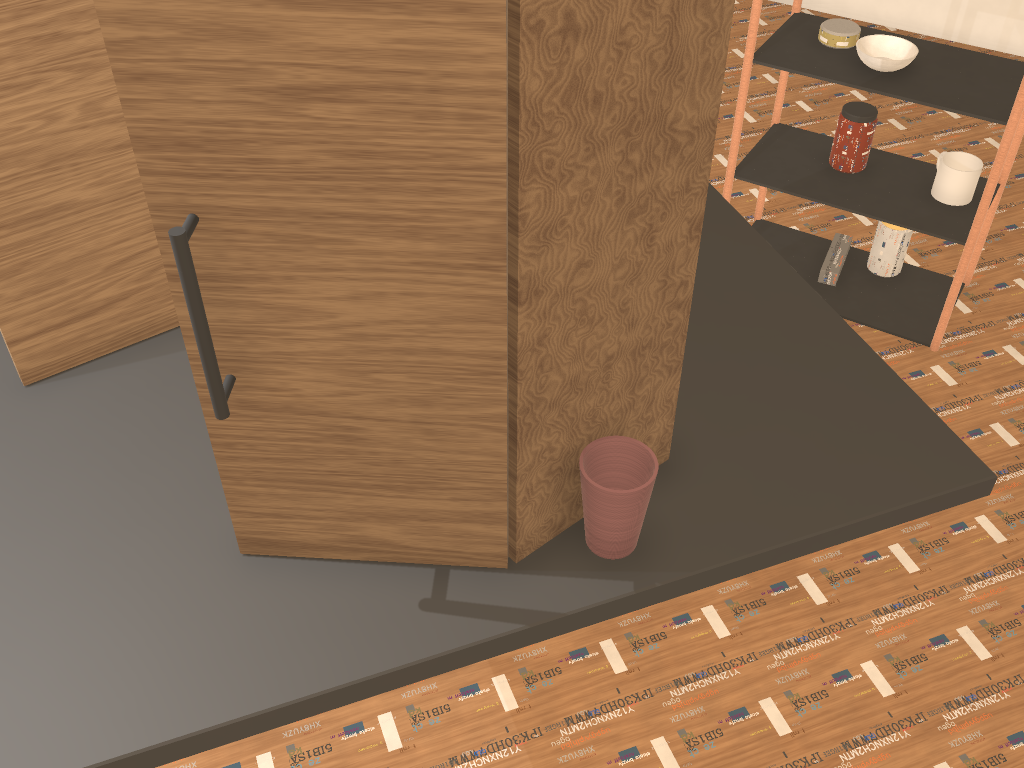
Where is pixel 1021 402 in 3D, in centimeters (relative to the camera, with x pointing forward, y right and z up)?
(229.3, 109.6, -4.0)

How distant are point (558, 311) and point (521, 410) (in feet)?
0.285

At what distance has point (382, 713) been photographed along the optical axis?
1.738 metres

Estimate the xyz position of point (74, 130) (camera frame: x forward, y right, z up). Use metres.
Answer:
(1.000, -0.411, 0.238)

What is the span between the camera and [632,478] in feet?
3.105

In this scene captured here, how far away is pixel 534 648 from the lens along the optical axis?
6.006 ft

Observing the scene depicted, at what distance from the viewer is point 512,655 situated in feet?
5.972

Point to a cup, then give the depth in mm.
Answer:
[611, 507], 896 mm

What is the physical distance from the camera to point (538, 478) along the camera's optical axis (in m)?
0.899

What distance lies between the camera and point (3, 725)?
83.1 cm

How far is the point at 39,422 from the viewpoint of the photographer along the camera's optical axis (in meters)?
1.082

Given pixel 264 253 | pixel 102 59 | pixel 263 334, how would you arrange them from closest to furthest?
pixel 264 253 → pixel 263 334 → pixel 102 59

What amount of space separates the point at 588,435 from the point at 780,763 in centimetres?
100.3

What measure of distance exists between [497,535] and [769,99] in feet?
8.967

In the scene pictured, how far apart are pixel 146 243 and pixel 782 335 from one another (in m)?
0.693

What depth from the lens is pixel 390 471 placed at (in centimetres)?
86.8

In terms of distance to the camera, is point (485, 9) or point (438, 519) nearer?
point (485, 9)

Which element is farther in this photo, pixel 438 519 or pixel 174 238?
pixel 438 519
